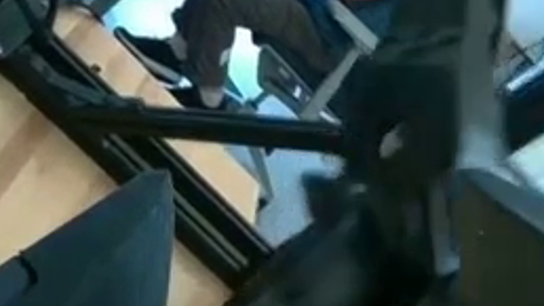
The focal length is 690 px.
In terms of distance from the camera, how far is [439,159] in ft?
0.916

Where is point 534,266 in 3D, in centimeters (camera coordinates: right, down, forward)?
(3.1, 1.3, 8.4)

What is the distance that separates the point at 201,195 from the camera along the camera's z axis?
645 millimetres

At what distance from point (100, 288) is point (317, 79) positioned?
7.257 ft

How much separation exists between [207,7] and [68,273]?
2.280m

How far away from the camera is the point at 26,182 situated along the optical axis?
0.499m

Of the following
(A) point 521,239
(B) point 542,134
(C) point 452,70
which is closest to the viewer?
(A) point 521,239

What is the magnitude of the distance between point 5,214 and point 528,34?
4684 mm

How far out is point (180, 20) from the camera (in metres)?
2.447

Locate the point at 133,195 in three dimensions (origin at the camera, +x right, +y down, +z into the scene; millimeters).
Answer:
(-19, 6, 94)

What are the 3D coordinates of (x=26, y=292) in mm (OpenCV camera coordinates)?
(-24, 13, 67)

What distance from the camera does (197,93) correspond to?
8.011ft

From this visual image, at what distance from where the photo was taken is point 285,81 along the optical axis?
93.60 inches

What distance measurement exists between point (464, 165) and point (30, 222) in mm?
321

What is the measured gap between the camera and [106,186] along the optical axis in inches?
22.50

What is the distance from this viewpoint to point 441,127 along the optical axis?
0.918 ft

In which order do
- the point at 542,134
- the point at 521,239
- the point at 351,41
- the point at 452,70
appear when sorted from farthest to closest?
1. the point at 351,41
2. the point at 542,134
3. the point at 452,70
4. the point at 521,239

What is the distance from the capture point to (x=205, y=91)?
96.02 inches

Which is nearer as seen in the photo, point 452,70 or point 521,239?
point 521,239

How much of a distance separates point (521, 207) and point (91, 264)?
0.054m

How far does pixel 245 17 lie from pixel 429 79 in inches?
78.67

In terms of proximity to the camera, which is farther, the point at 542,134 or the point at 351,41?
the point at 351,41
